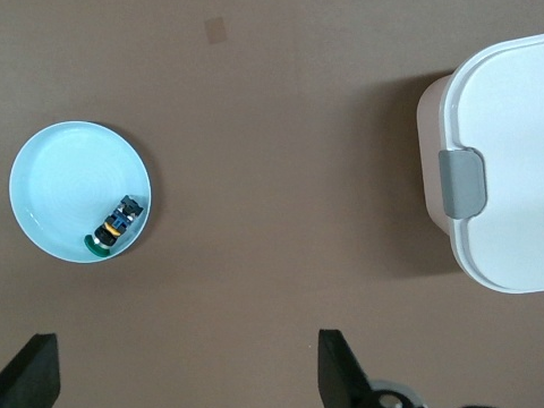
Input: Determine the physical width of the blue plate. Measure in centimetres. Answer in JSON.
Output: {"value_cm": 18.6}
